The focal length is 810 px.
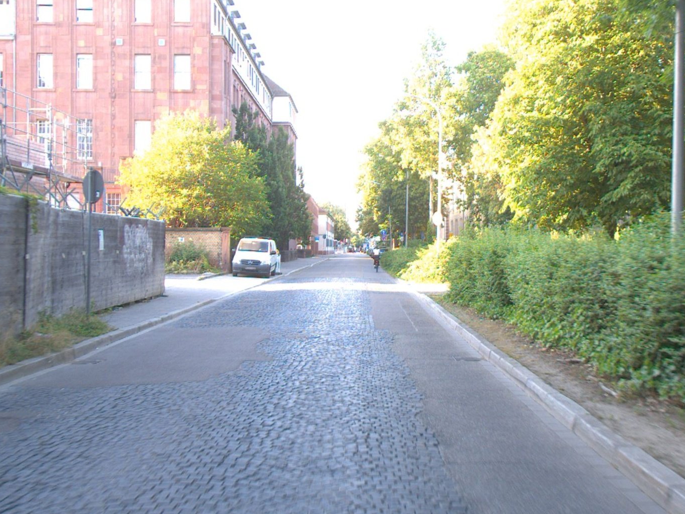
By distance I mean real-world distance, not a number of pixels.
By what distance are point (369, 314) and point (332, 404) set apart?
11630 millimetres

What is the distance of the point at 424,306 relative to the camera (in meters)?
23.5

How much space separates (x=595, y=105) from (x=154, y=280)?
13.6m

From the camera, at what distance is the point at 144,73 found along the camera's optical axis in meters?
55.1

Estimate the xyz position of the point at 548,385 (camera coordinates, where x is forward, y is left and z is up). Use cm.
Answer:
(903, -232, -138)

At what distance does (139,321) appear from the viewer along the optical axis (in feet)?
60.4

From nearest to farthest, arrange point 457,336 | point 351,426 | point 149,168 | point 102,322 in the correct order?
point 351,426, point 457,336, point 102,322, point 149,168

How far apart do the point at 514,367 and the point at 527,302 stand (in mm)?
4284

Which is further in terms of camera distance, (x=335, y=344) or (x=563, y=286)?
(x=335, y=344)

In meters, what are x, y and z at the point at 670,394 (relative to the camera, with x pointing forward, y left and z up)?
(7.57, -3.11, -1.24)

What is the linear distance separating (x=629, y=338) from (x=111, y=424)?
567 cm

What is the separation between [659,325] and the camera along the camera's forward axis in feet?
26.3

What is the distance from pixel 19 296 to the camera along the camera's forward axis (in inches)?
463

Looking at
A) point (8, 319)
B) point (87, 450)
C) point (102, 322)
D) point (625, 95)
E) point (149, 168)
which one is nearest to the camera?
point (87, 450)

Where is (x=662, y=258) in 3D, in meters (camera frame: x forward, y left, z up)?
(8.75, -3.52, -0.02)

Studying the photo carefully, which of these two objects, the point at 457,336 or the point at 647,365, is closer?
the point at 647,365

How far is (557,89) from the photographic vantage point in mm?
26862

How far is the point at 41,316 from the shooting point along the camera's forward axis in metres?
13.6

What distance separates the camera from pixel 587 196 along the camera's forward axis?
25650 mm

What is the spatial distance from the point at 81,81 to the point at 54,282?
50.6 meters

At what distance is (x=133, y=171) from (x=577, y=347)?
39.5m

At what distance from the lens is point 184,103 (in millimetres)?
54798

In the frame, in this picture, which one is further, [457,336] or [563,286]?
[457,336]
